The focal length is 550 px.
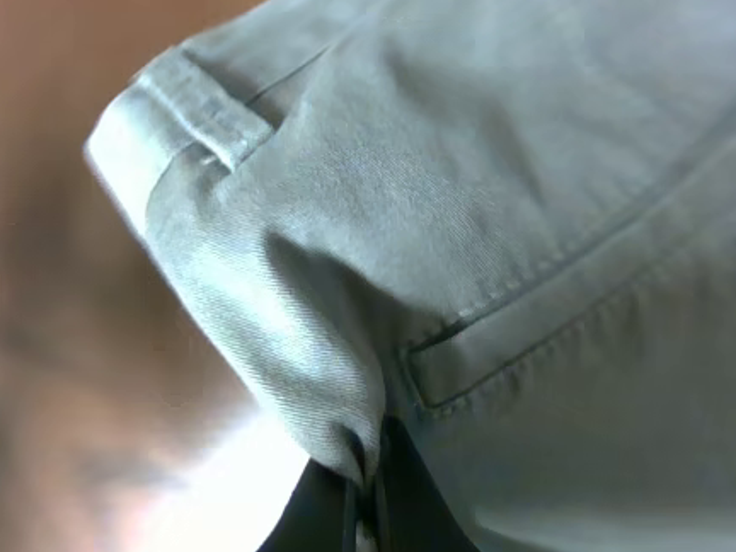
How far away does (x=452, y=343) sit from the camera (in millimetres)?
175

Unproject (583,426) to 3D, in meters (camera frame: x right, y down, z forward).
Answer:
(0.067, 0.047, 0.173)

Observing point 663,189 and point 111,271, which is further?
point 111,271

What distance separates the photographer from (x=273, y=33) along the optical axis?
201mm

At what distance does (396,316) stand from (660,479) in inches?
3.76

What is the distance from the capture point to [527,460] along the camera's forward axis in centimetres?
17.5

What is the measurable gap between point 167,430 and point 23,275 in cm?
9.9

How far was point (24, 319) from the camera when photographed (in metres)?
0.246

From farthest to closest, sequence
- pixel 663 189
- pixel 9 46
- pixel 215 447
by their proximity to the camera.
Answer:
pixel 9 46 → pixel 215 447 → pixel 663 189

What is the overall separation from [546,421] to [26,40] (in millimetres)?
267

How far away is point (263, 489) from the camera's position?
21.7 cm

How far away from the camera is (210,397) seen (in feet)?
0.729

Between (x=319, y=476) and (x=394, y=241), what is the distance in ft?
0.353

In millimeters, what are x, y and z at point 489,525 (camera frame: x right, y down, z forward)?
(39, 79, 177)

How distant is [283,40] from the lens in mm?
200

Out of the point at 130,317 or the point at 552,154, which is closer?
the point at 552,154

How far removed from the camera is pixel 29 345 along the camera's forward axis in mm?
246

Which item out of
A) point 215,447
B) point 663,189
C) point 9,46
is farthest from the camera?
point 9,46

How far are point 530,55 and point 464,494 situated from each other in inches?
5.57

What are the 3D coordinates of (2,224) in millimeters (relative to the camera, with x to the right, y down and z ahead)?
(-167, -24, 248)

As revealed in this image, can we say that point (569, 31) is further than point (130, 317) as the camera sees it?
No

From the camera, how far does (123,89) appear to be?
22.8 cm

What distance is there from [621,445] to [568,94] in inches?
4.36
